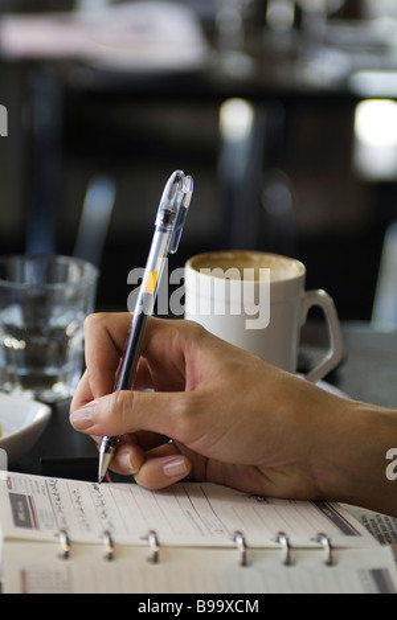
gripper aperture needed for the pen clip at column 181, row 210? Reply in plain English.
Side to side, the width of the pen clip at column 181, row 210 is about 5 millimetres.

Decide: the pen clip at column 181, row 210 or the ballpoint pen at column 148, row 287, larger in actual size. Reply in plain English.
Of the pen clip at column 181, row 210 and the ballpoint pen at column 148, row 287, the one you would call bigger is the ballpoint pen.

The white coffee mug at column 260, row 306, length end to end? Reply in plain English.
The estimated length of the white coffee mug at column 260, row 306 is 98 millimetres.

